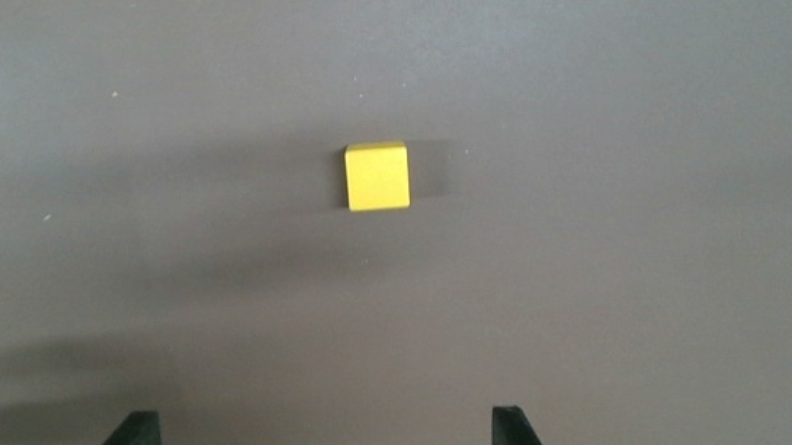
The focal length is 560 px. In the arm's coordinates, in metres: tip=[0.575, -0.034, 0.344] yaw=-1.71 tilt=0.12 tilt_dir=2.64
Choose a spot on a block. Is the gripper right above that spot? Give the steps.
Block: pixel (377, 176)
Spot straight below the gripper: (362, 200)
Error right in the picture: about 0.012 m
Error up in the picture: about 0.020 m
Picture right, in the arm's axes = (cos(yaw), sin(yaw)) = (cos(-1.71), sin(-1.71)) = (-0.139, -0.990)
Picture up, in the arm's axes = (-sin(yaw), cos(yaw)) = (0.990, -0.139)
Move = error right * picture right + error up * picture up = 0.012 * (-0.139, -0.990) + 0.020 * (0.990, -0.139) = (0.018, -0.015) m
Target = tip + move = (0.575, -0.034) + (0.018, -0.015) = (0.593, -0.049) m
Length of the move = sqrt(0.018^2 + (-0.015)^2) = 0.023 m
Lined up (within 0.02 m)? 0.023 >= 0.02, so no
